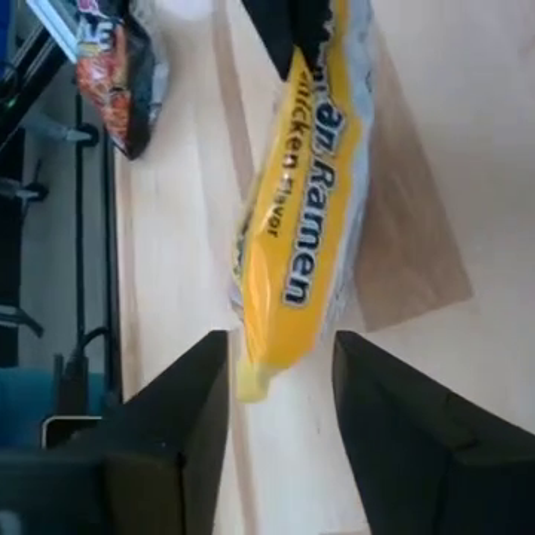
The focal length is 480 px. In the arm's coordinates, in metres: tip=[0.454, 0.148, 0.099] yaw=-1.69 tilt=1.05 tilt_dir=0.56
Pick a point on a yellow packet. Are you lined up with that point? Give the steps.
Yellow packet: pixel (299, 229)
Spot straight below the gripper: (466, 392)
Error right in the image: about 0.002 m
Error up in the image: about 0.032 m
Image right, in the arm's axes = (cos(yaw), sin(yaw)) = (cos(-1.69), sin(-1.69)) = (-0.119, -0.993)
Image up, in the arm's axes = (-sin(yaw), cos(yaw)) = (0.993, -0.119)
Move = error right * image right + error up * image up = 0.002 * (-0.119, -0.993) + 0.032 * (0.993, -0.119) = (0.032, -0.006) m
Target = tip + move = (0.454, 0.148) + (0.032, -0.006) = (0.486, 0.142) m
Distance to move = sqrt(0.032^2 + (-0.006)^2) = 0.033 m
Lined up (within 0.02 m)? 0.033 >= 0.02, so no
